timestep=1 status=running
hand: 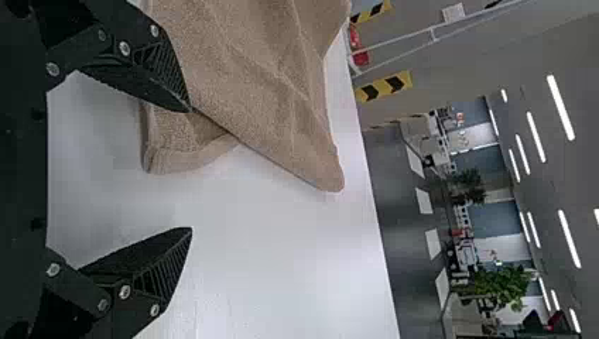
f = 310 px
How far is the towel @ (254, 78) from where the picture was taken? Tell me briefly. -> The depth is 0.32m.
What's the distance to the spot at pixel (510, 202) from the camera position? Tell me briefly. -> Approximately 11.70m.
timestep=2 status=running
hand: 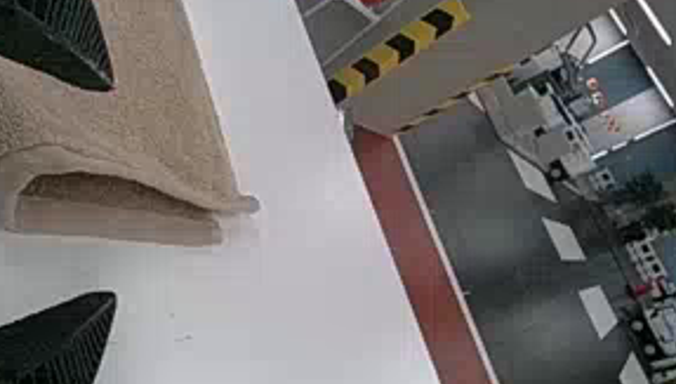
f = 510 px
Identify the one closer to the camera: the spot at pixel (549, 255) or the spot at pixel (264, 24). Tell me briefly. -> It's the spot at pixel (264, 24).
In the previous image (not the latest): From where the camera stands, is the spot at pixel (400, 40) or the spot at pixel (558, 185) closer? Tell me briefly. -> The spot at pixel (400, 40), I think.
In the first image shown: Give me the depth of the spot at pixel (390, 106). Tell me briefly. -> About 2.58m from the camera.
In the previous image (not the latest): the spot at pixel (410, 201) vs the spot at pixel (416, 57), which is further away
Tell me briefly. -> The spot at pixel (410, 201) lies farther out.
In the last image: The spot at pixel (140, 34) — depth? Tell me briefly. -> I'd estimate 0.32m.
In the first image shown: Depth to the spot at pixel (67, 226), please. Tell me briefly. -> It's 0.17m away.
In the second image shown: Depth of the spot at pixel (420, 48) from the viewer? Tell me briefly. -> Close to 2.25m.
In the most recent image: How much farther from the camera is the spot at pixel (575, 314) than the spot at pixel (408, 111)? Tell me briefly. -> 2.47m, approximately.
